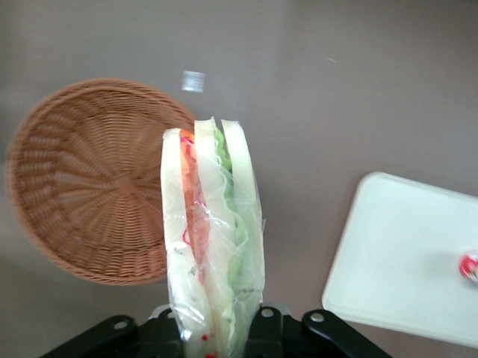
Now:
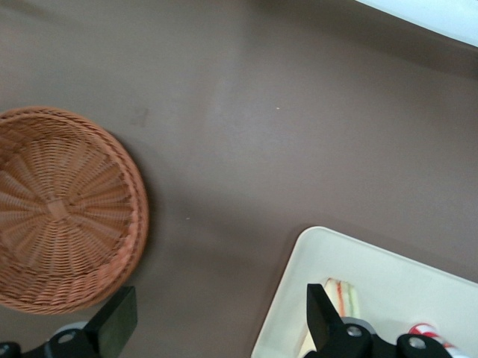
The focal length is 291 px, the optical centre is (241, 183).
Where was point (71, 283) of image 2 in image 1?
[147, 255]
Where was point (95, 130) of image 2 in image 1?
[161, 98]
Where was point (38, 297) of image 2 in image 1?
[121, 270]
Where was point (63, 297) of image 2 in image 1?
[145, 268]
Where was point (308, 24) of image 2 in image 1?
out of view
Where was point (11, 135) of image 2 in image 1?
[70, 112]
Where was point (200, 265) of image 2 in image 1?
[268, 223]
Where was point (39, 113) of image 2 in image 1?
[101, 86]
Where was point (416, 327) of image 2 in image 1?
[465, 254]
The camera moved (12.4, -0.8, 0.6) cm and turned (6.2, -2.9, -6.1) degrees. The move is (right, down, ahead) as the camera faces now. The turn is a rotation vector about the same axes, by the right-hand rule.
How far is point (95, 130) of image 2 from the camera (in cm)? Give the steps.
Match in image 1: (161, 98)
Lens distortion: small
Corrected for the turn = (161, 98) rotated by (-6.2, 2.9, 6.1) degrees = (186, 125)
Shift in x = 186 - 95 = 91 px
Pixels from centre = 186 - 241 = -55 px
Depth = (focal length * move right - pixels from centre * move ahead) / shift = (291 * 12.4 - (-55) * 0.6) / 91 = (3608.4 - (-33)) / 91 = 3641.4 / 91 = 40.0 cm
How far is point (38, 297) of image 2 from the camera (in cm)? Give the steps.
Match in image 1: (121, 270)
Lens distortion: small
Corrected for the turn = (121, 270) rotated by (-6.2, 2.9, 6.1) degrees = (124, 290)
Shift in x = 124 - 38 = 86 px
Pixels from centre = 124 - 241 = -117 px
Depth = (focal length * move right - pixels from centre * move ahead) / shift = (291 * 12.4 - (-117) * 0.6) / 86 = (3608.4 - (-70.2)) / 86 = 3678.6 / 86 = 42.8 cm
